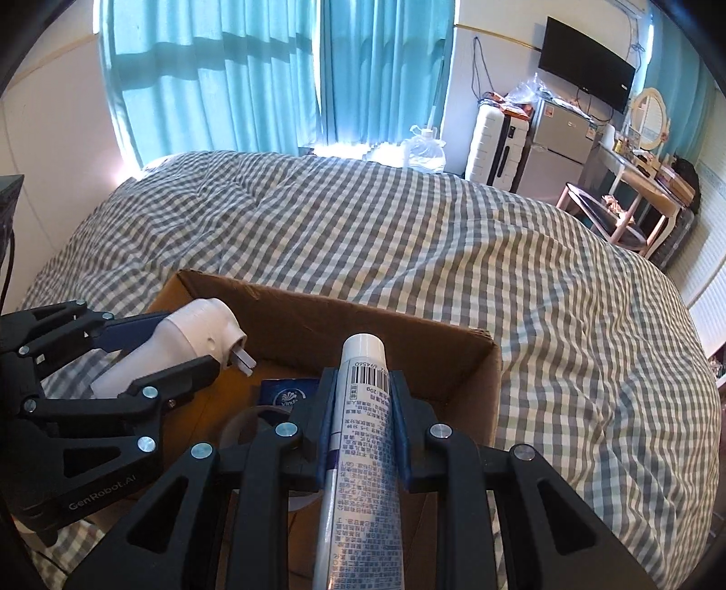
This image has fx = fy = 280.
What depth does the camera see the white suitcase at (492, 145) at, in cm? Number only.
Answer:
128.5
Is the camera more than 50 centimeters away from the small fridge at (558, 145)?
Answer:
Yes.
Is the separation between the grey-and-white checked duvet at (409, 236) and the camera under 53 centimeters?
Answer:
Yes.
The white printed tube at (359, 436) — depth, in cm? Number only.
Answer:
8.1
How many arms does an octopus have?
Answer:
Eight arms
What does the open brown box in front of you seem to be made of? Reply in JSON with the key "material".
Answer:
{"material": "cardboard"}
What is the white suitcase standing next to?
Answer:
The white suitcase is standing next to a small fridge.
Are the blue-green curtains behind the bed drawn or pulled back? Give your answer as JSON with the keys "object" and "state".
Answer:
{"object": "curtains", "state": "drawn"}
